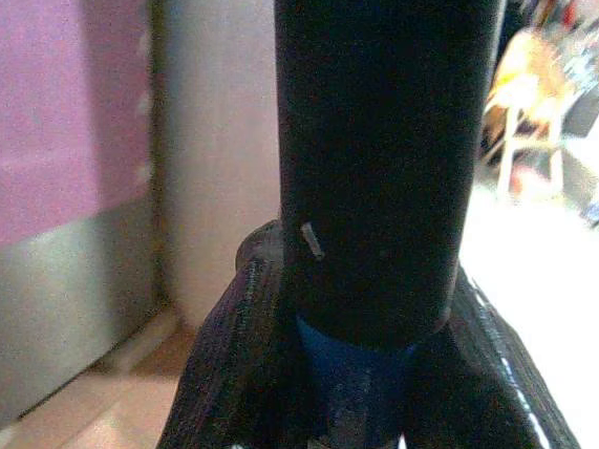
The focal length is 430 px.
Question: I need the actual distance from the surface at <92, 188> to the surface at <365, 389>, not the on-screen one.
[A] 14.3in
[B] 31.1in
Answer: [B] 31.1in

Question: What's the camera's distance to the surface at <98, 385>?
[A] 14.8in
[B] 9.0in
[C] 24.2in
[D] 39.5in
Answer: [D] 39.5in

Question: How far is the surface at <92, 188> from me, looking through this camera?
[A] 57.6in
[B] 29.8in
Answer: [B] 29.8in

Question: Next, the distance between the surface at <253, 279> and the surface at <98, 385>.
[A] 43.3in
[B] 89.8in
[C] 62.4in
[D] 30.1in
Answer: [A] 43.3in

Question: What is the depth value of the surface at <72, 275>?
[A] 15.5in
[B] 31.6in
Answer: [B] 31.6in

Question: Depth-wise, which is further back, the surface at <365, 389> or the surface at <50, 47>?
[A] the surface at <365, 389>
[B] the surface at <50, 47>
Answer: [B] the surface at <50, 47>

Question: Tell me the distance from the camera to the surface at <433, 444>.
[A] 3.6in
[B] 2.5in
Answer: [B] 2.5in

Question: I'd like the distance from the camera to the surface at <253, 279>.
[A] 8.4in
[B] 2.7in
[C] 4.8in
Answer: [B] 2.7in

